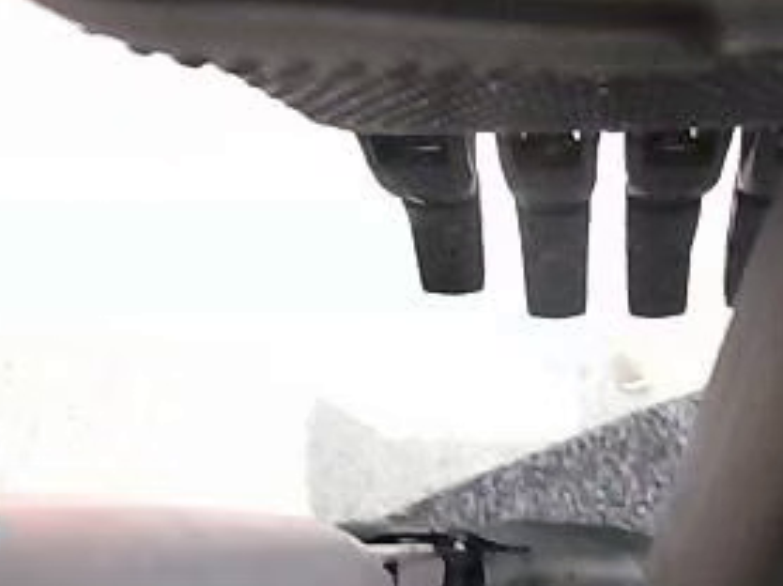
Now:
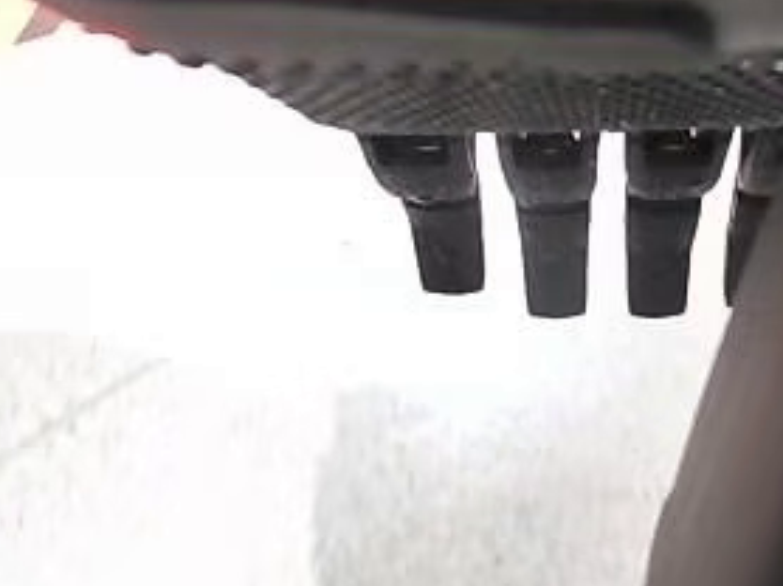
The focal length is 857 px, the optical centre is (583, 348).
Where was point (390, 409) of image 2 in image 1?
[328, 249]
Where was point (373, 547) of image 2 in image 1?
[321, 370]
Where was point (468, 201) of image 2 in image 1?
on the gripper
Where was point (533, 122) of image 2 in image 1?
on the gripper
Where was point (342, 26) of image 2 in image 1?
on the gripper
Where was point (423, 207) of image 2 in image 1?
on the gripper
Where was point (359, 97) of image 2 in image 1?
on the gripper
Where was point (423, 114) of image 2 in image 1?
on the gripper
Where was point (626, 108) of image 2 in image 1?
on the gripper
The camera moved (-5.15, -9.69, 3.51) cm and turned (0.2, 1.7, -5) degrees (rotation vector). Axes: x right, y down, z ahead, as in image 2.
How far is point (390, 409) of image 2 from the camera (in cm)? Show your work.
In image 1: (328, 249)
Lens distortion: small
With the camera's turn undone = (328, 249) rotated by (-0.2, -1.7, 5) degrees = (310, 228)
Shift in y = 228 - 409 = -181 px
Pixels from centre = 228 - 348 = -120 px
Depth = (focal length × move down - pixels from centre × move ahead) / shift = (857 × (-9.69) - (-120) × 3.51) / (-181) = (-8304.33 - (-421.2)) / (-181) = -7883.13 / (-181) = 43.6 cm
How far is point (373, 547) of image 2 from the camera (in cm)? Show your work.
In image 1: (321, 370)
Lens distortion: small
With the camera's turn undone = (321, 370) rotated by (-0.2, -1.7, 5) degrees = (292, 349)
Shift in y = 349 - 547 = -198 px
Pixels from centre = 349 - 348 = 1 px
Depth = (focal length × move down - pixels from centre × move ahead) / shift = (857 × (-9.69) - 1 × 3.51) / (-198) = (-8304.33 - 3.51) / (-198) = -8307.84 / (-198) = 42.0 cm
